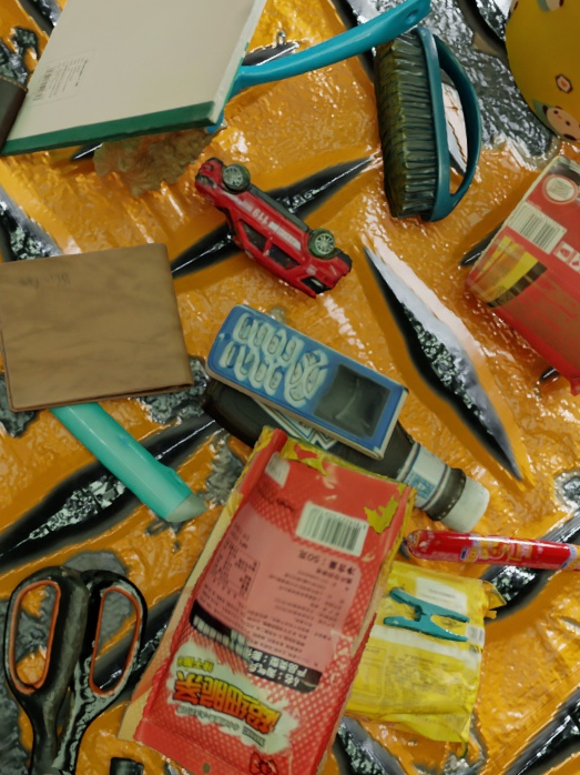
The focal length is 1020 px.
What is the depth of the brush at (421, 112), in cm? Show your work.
Opposite edges: (419, 26), (438, 220)
Physical span parallel to the image plane ≈ 13.8 cm
Span in the image = √((438 - 419)² + (220 - 26)²) = 195 px
Depth = focal length × physical span / span in the image = 1020 × 13.8 / 195 = 72.2 cm
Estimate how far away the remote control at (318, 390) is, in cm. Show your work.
Opposite edges: (216, 333), (396, 424)
Physical span parallel to the image plane ≈ 12.4 cm
Span in the image = √((396 - 216)² + (424 - 333)²) = 202 px
Depth = focal length × physical span / span in the image = 1020 × 12.4 / 202 = 62.6 cm
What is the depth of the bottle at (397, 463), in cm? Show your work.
Opposite edges: (207, 384), (488, 503)
Physical span parallel to the image plane ≈ 19.9 cm
Span in the image = √((488 - 207)² + (503 - 384)²) = 305 px
Depth = focal length × physical span / span in the image = 1020 × 19.9 / 305 = 66.6 cm
